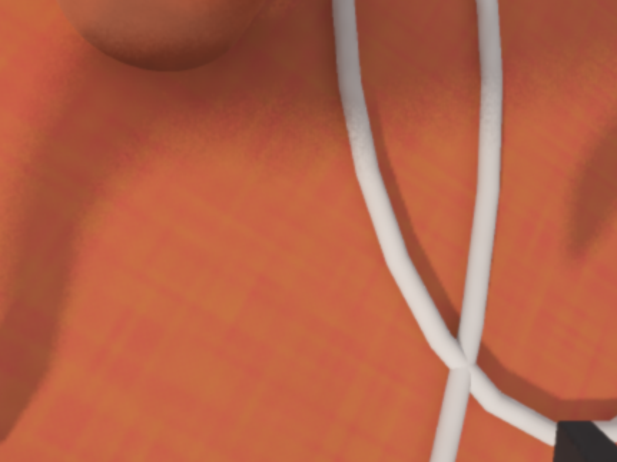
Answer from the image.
Measured from the camera, the point at (488,7) sits behind the point at (139,178) by 3.4 centimetres.
The vector from the point at (606,238) to the point at (488,7) has a length of 6.9 centimetres.
A string stretched from the point at (616,85) to the point at (560,311) would measure 7.1 centimetres.
